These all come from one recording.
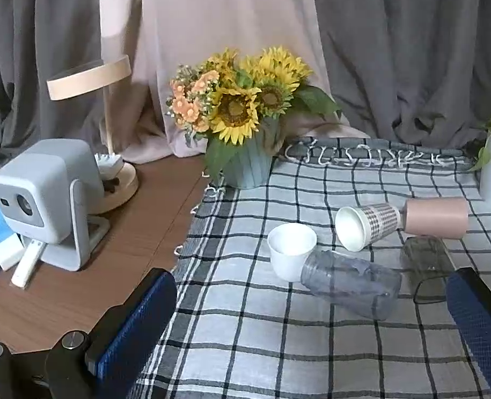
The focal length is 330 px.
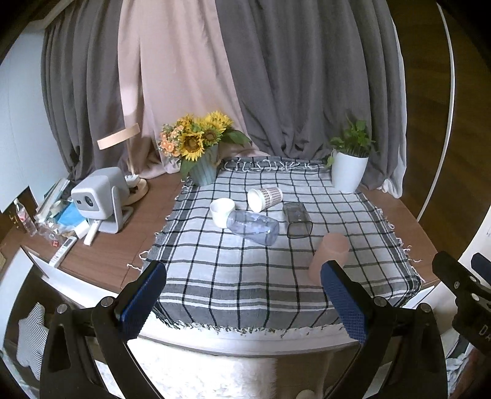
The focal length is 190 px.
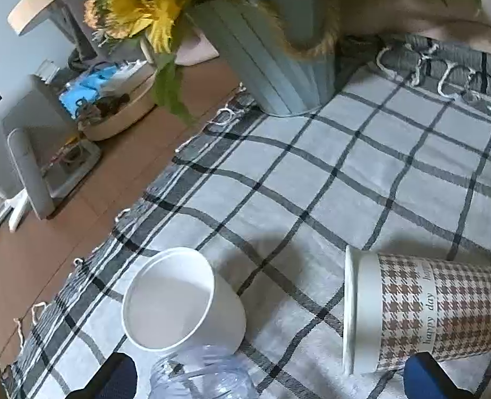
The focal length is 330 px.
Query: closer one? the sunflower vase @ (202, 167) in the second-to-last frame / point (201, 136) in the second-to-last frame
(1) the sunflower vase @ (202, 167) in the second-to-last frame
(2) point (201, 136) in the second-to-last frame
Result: 2
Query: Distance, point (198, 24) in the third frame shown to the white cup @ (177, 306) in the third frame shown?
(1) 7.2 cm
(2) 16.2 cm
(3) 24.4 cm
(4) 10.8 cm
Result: 3
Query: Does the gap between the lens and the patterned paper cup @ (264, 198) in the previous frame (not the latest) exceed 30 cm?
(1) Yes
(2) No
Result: 1
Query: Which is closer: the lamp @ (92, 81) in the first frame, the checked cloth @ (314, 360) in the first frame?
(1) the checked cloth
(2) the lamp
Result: 1
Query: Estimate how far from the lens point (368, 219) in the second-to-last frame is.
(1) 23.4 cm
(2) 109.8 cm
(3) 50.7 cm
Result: 3
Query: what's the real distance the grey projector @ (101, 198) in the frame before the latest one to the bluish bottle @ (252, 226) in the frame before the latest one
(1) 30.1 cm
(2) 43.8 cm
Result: 2
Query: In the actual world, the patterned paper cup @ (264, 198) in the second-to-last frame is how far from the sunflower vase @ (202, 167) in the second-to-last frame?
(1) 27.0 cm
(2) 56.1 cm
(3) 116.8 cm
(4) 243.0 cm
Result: 1
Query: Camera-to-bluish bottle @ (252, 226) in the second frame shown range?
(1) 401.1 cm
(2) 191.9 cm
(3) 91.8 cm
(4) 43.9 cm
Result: 4
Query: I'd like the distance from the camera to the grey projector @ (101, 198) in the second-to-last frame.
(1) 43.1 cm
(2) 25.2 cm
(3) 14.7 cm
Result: 1
